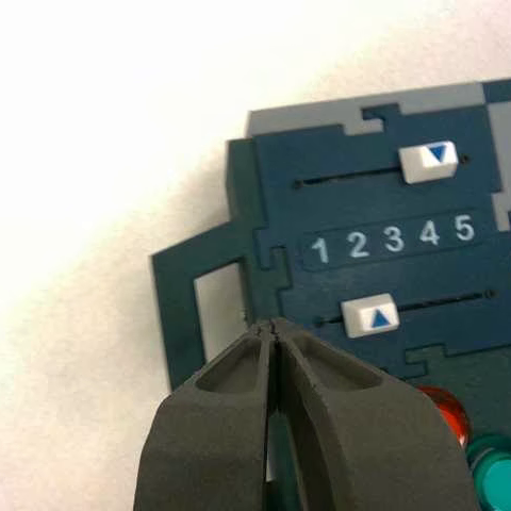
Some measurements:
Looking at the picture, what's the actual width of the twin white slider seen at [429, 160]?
2.0 cm
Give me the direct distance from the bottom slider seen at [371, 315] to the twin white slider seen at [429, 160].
6.3 cm
